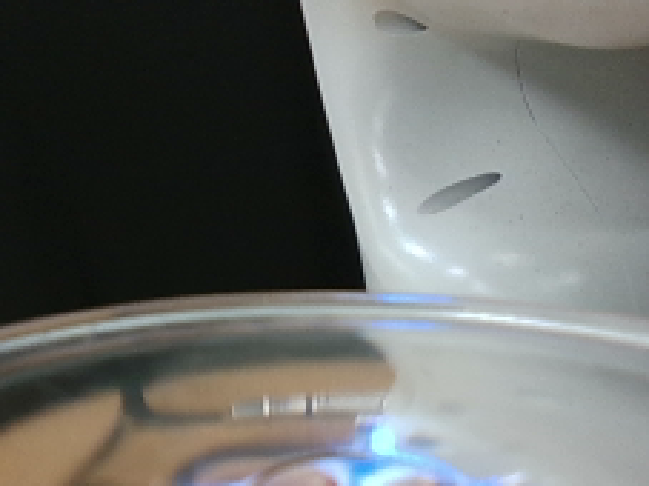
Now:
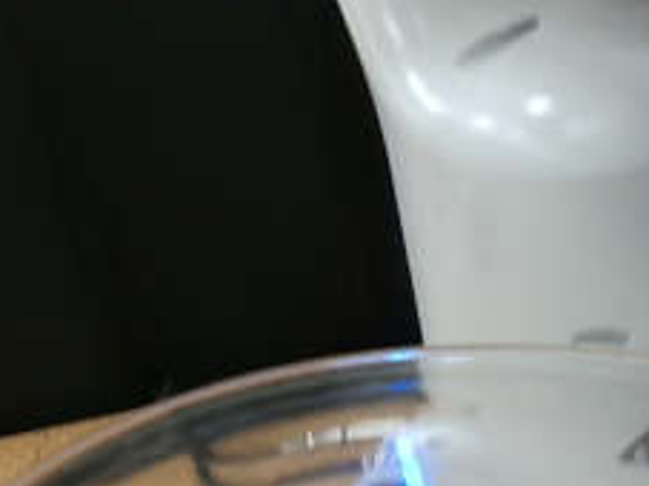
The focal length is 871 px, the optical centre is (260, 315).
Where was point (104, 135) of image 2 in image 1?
[93, 195]
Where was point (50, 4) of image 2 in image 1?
[45, 66]
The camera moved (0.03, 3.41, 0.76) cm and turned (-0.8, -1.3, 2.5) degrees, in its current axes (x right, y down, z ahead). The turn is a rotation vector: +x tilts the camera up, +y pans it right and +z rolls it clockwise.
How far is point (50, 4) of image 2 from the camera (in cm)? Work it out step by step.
Match in image 1: (45, 66)
Lens distortion: small
With the camera's turn undone = (45, 66) rotated by (0.8, 1.3, -2.5) degrees = (54, 63)
Disparity in y = 63 - 4 = 59 px
Pixels from centre = 63 - 315 = -252 px
Depth = (focal length · move down - pixels from centre · move ahead) / disparity = (871 · 3.41 - (-252) · 0.76) / 59 = (2970.11 - (-191.52)) / 59 = 3161.63 / 59 = 53.6 cm
